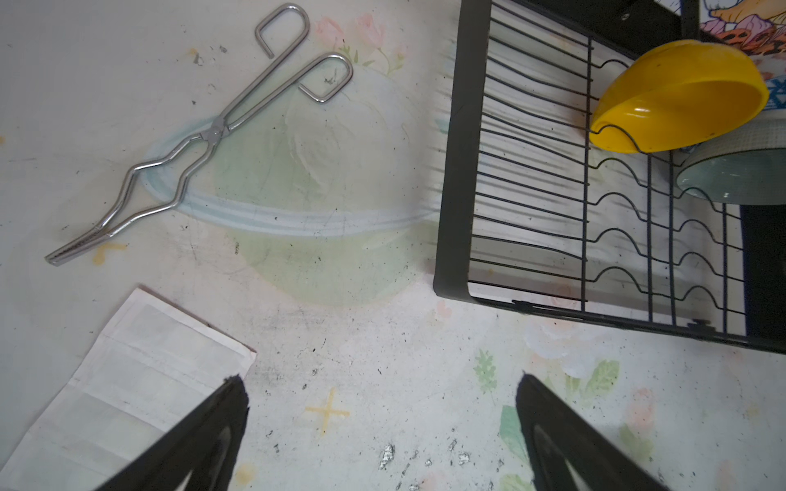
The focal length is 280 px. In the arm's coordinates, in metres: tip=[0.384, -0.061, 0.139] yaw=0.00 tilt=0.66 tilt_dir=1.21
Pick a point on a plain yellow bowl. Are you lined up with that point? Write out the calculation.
Plain yellow bowl: at (689, 93)
Spot straight below the gripper: (337, 330)
Error right in the picture ≈ 0.312 m
Error up in the picture ≈ 0.195 m
Picture right, in the arm's axes = (cos(yaw), sin(yaw)) = (cos(0.00), sin(0.00)) = (1.000, 0.000)
Picture up, in the arm's axes = (-sin(yaw), cos(yaw)) = (0.000, 1.000)
Move = error right × picture right + error up × picture up = 0.312 × (1.000, 0.000) + 0.195 × (0.000, 1.000) = (0.312, 0.195) m
New position = tip + move = (0.384, -0.061) + (0.312, 0.195) = (0.696, 0.134) m
Length of the move = √(0.312² + 0.195²) = 0.368 m
Lined up (within 0.02 m)? 0.368 ≥ 0.02, so no
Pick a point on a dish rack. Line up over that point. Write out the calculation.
Dish rack: at (574, 236)
Spot straight below the gripper: (337, 330)
Error right in the picture ≈ 0.245 m
Error up in the picture ≈ 0.078 m
Picture right, in the arm's axes = (cos(yaw), sin(yaw)) = (cos(0.00), sin(0.00)) = (1.000, 0.000)
Picture up, in the arm's axes = (-sin(yaw), cos(yaw)) = (0.000, 1.000)
Move = error right × picture right + error up × picture up = 0.245 × (1.000, 0.000) + 0.078 × (0.000, 1.000) = (0.245, 0.078) m
New position = tip + move = (0.384, -0.061) + (0.245, 0.078) = (0.629, 0.017) m
Length of the move = √(0.245² + 0.078²) = 0.257 m
Lined up to begin with (within 0.02 m)? 0.257 ≥ 0.02, so no
